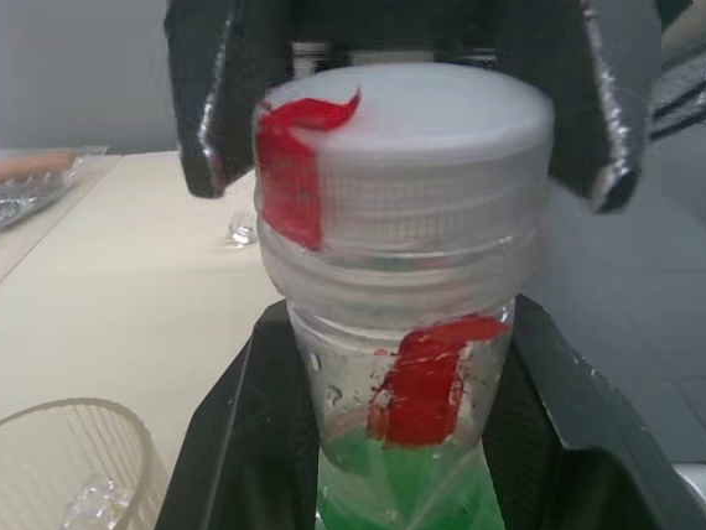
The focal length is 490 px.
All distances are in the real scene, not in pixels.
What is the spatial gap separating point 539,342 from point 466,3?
0.056m

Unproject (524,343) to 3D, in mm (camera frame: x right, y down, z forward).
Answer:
(22, 10, 63)

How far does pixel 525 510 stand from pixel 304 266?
4.2cm

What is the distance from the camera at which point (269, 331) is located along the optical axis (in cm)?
6.6

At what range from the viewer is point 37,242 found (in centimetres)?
42.7

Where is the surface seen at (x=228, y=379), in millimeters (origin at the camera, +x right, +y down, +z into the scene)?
(-16, 15, 62)

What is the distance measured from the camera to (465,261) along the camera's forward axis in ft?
0.170

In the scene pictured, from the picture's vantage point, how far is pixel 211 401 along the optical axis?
0.061 m

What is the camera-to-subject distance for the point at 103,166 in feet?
1.859

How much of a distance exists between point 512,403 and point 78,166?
1.910 ft

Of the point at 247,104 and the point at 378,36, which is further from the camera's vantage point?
the point at 378,36

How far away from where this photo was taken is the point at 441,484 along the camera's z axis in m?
0.072

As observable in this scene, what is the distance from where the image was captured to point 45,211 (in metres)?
0.476

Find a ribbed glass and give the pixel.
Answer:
(47, 479)

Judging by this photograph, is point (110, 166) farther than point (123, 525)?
Yes

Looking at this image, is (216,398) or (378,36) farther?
(378,36)

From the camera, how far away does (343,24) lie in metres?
0.085
